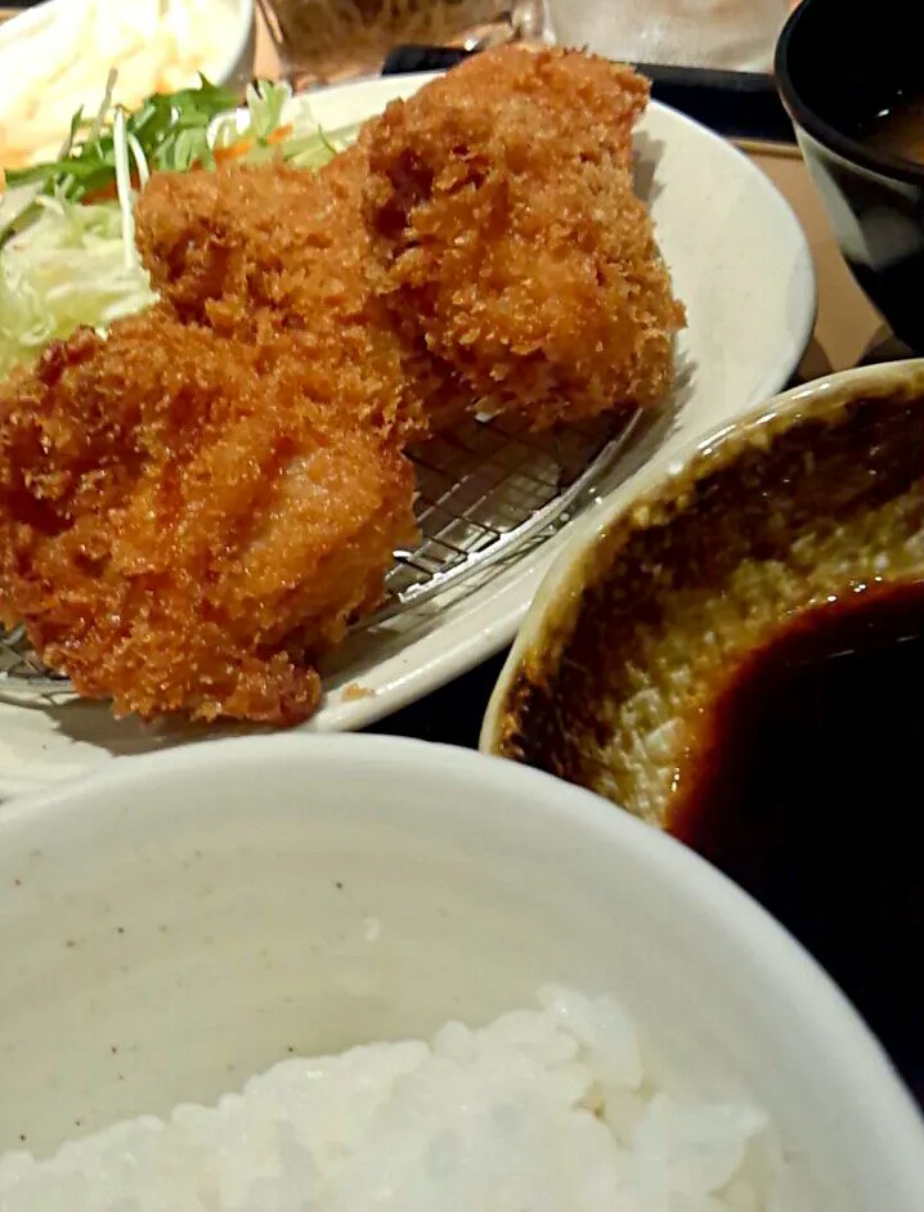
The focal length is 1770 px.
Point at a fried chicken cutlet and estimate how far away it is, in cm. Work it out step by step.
Location: (524, 237)
Opposite edges: (472, 57), (575, 420)
Size in pixels = √((575 - 472)² + (420 - 57)²) = 377 px
Physical size ≈ 7.5 cm
Depth = focal length · physical size / size in pixels = 1770 · 7.5 / 377 = 35.2 cm
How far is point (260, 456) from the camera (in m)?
0.332
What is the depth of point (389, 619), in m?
0.348
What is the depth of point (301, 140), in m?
0.462
